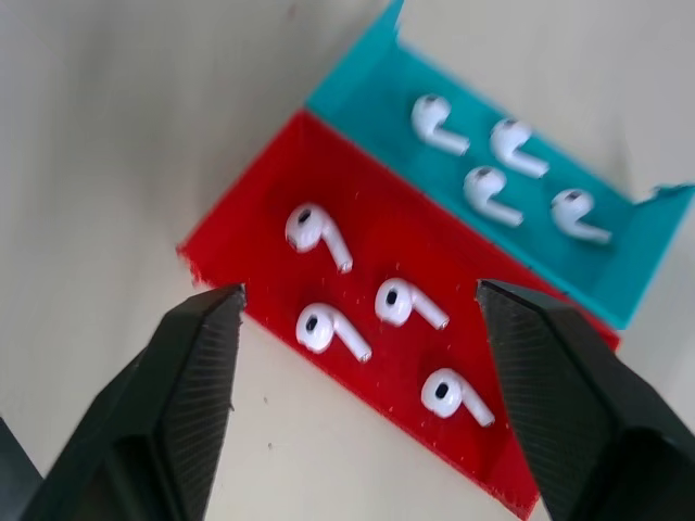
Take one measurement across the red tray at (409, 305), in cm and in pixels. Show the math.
True span: about 8.0 cm
Opposite edges: (349, 388), (466, 229)
Span in pixels = sqrt((466 - 349)^2 + (388 - 229)^2) = 197 px
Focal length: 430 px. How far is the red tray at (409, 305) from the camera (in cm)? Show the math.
Depth = focal length * true span / span in pixels = 430 * 8.0 / 197 = 17.5 cm
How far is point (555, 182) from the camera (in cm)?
20.3
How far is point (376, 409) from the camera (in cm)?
17.6
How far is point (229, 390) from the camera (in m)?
0.092
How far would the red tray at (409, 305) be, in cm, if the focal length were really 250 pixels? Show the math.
Depth = focal length * true span / span in pixels = 250 * 8.0 / 197 = 10.2 cm
